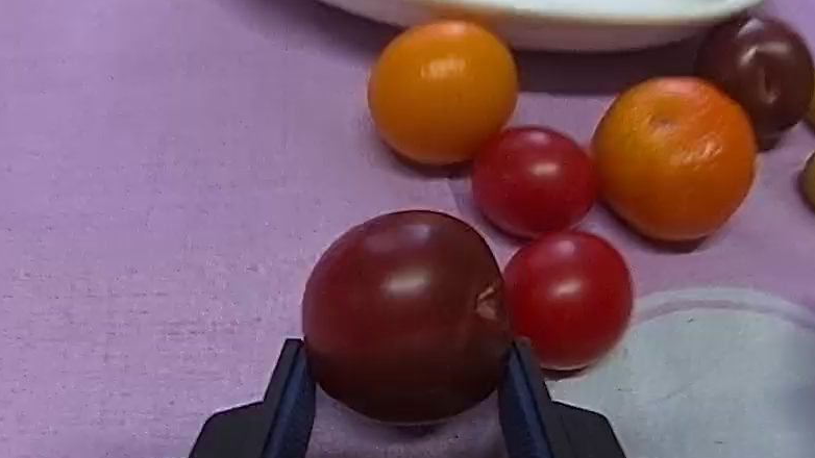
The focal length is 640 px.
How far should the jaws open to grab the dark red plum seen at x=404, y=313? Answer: 3.5 cm
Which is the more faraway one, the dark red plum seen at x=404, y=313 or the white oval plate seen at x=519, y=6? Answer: the white oval plate
